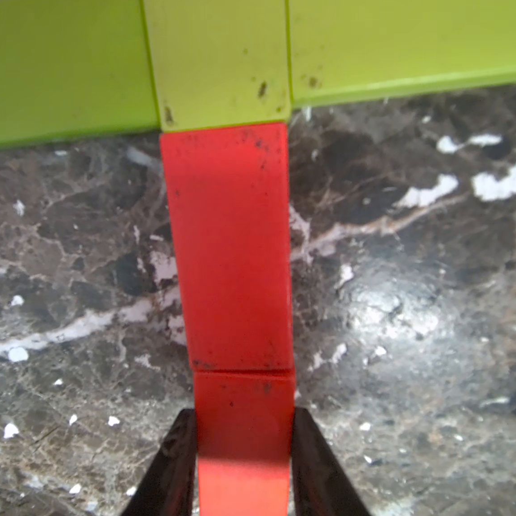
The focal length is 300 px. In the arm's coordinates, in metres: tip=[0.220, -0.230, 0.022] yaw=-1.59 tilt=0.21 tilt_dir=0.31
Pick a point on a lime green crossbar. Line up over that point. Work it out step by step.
Lime green crossbar: at (221, 58)
Going straight down, the gripper lands at: (243, 423)
Offset right in the image ≈ -0.004 m
Offset up in the image ≈ 0.094 m
Image right, in the arm's axes = (cos(yaw), sin(yaw)) = (cos(-1.59), sin(-1.59)) = (-0.019, -1.000)
Image up, in the arm's axes = (-sin(yaw), cos(yaw)) = (1.000, -0.019)
Move = offset right · image right + offset up · image up = -0.004 · (-0.019, -1.000) + 0.094 · (1.000, -0.019) = (0.094, 0.002) m
Target = tip + move = (0.220, -0.230) + (0.094, 0.002) = (0.314, -0.228) m
Length of the move = √(0.094² + 0.002²) = 0.094 m
Lined up before the move (within 0.02 m)? 0.094 ≥ 0.02, so no
